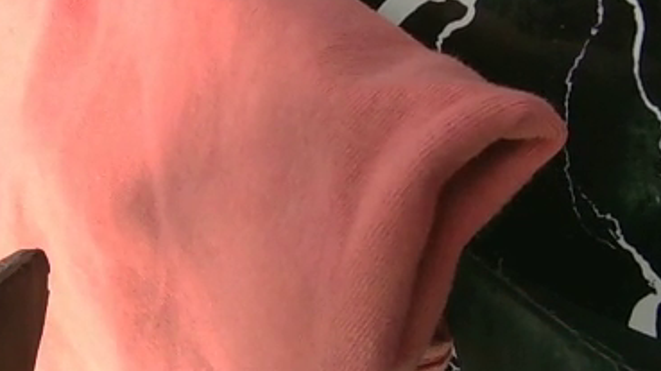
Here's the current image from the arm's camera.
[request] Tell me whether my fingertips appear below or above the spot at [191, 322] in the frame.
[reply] Above
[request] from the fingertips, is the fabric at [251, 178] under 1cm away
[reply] No
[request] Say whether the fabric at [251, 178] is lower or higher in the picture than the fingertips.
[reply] Higher
